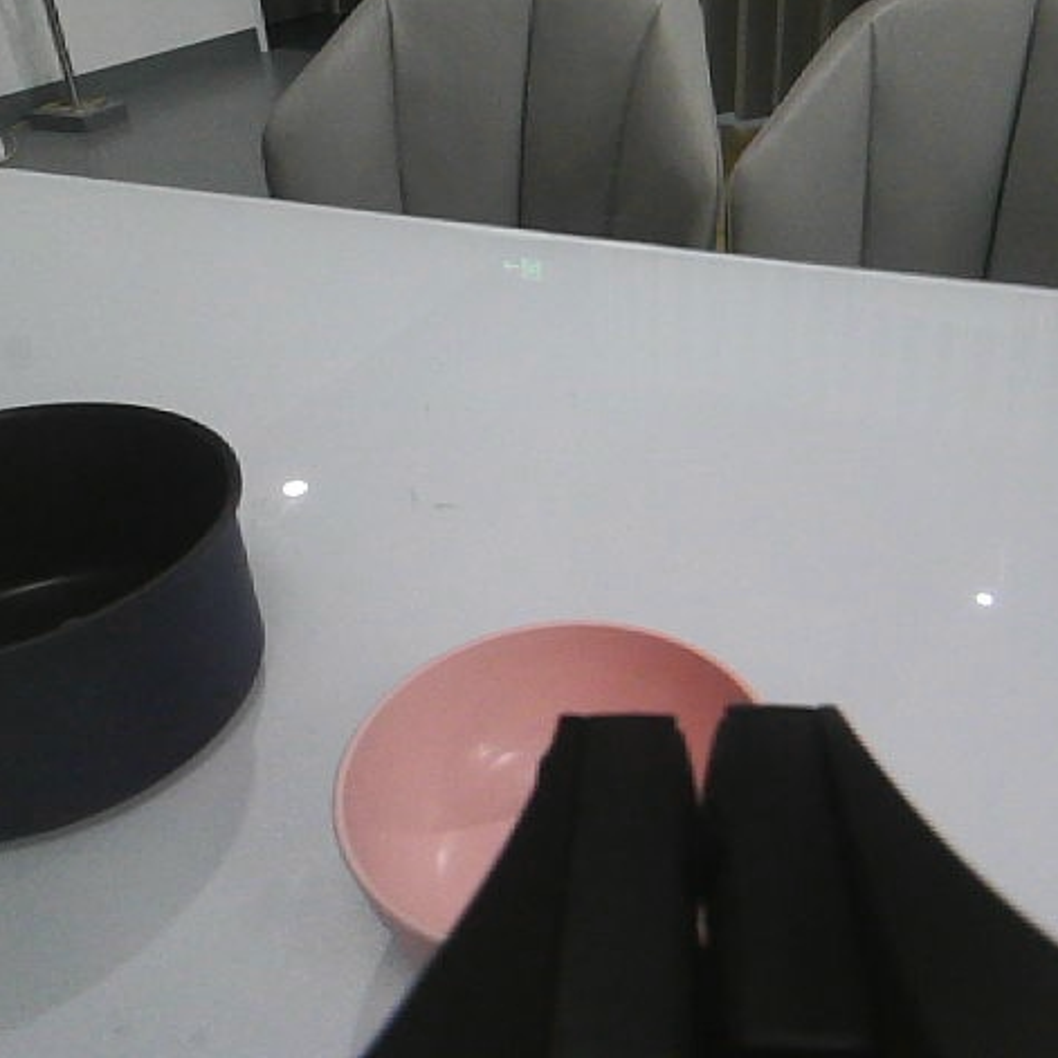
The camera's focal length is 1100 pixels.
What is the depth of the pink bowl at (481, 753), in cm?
35.4
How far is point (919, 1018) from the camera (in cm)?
6.9
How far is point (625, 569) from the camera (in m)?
0.513
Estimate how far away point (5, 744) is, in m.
0.354
